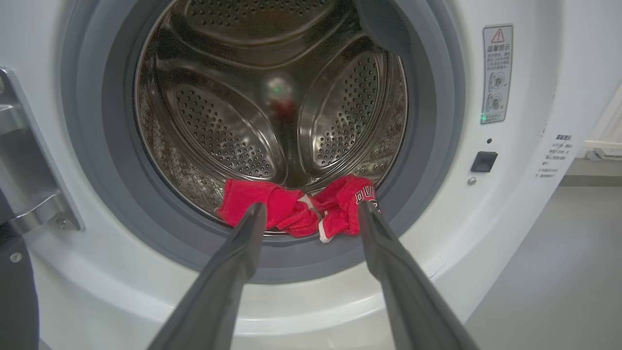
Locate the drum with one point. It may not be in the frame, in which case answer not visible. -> (218,131)
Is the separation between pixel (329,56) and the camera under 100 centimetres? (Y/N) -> Y
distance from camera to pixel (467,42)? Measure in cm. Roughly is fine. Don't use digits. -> eighteen centimetres
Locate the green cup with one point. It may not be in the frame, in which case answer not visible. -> not visible
